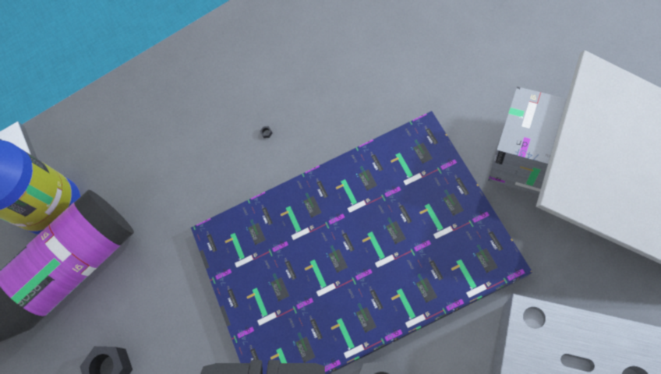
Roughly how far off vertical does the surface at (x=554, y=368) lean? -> 90 degrees
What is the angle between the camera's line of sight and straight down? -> 23 degrees
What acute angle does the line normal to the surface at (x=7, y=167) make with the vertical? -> 56 degrees
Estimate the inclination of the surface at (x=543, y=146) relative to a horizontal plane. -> 0 degrees
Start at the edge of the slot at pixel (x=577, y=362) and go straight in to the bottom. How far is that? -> 1 cm
